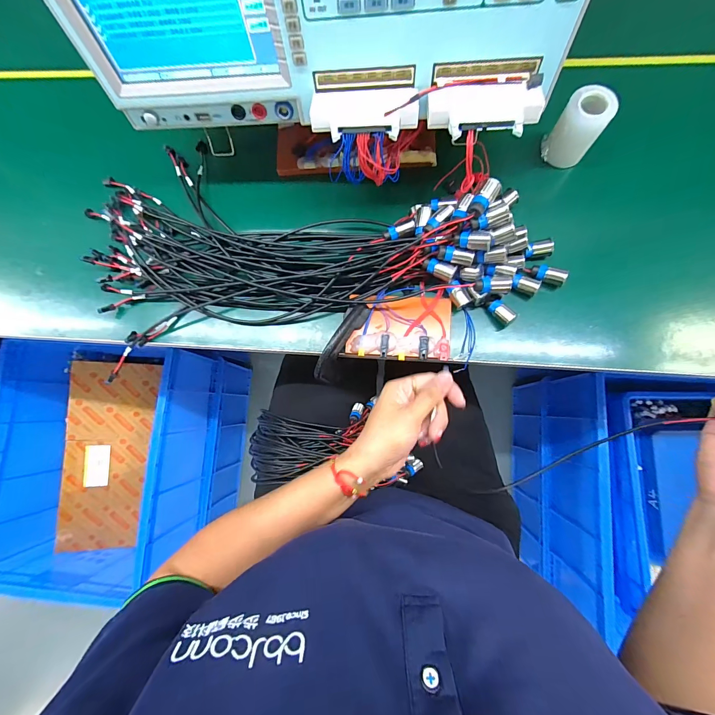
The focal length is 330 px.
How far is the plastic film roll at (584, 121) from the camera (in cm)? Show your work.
Edge pixels: (607, 87), (548, 164)
Real span ~ 10.7 cm
Span in pixels = sqrt((607 - 548)**2 + (164 - 87)**2) = 97 px
Distance = focal length * real span / span in pixels = 330 * 10.7 / 97 = 36.4 cm
